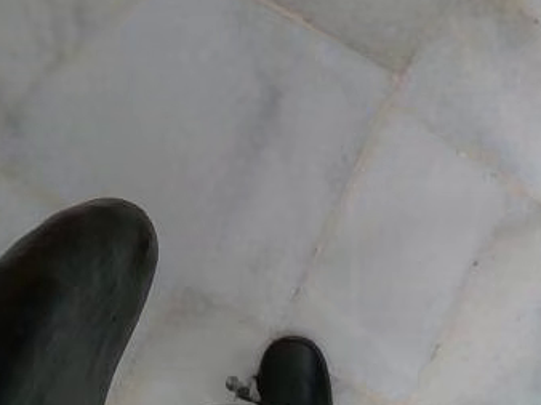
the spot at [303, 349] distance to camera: 0.624 m.
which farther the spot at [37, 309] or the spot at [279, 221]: The spot at [279, 221].
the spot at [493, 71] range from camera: 0.631 m.
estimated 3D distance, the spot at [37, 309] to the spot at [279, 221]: 0.575 m.
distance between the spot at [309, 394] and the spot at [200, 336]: 0.124 m.
